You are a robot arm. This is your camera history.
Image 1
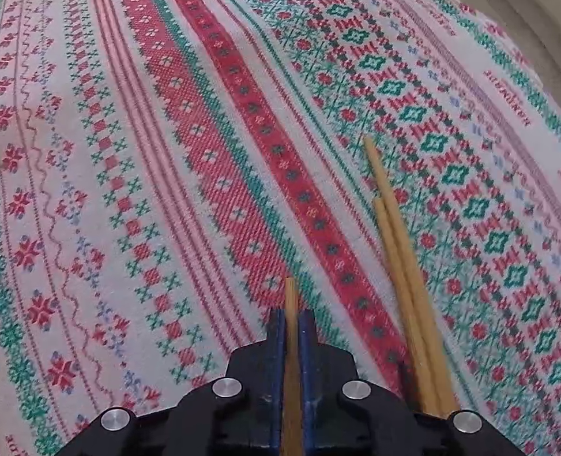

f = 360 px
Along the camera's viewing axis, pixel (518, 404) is one hundred sixteen millimetres out.
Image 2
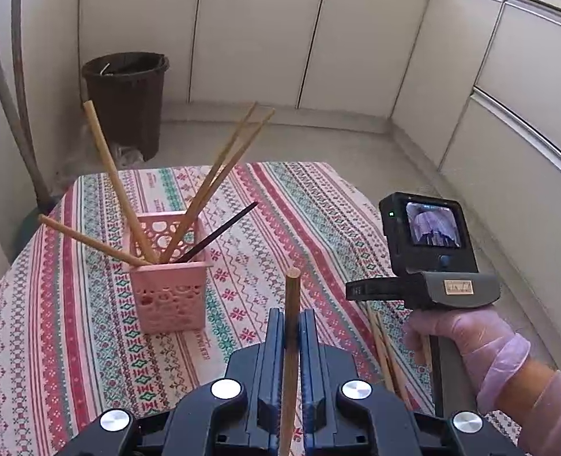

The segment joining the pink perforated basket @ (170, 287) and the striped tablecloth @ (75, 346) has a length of one hundred thirty-five millimetres.
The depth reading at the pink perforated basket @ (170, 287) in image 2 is three hundred two millimetres.
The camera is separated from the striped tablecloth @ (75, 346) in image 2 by three hundred nine millimetres.
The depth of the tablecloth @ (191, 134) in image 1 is one hundred fifty-two millimetres.
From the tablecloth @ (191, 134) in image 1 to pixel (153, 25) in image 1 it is eighty millimetres.
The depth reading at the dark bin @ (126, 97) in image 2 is eight hundred fifty-one millimetres.
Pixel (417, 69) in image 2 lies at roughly one thousand one hundred eighty-three millimetres from the camera.
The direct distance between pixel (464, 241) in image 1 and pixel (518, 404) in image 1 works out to seventy-nine millimetres.
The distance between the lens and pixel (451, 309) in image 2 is two hundred fifty-four millimetres.
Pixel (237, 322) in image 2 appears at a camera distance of three hundred seventy-four millimetres.
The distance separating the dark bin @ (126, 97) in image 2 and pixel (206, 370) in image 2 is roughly seven hundred ninety-six millimetres.
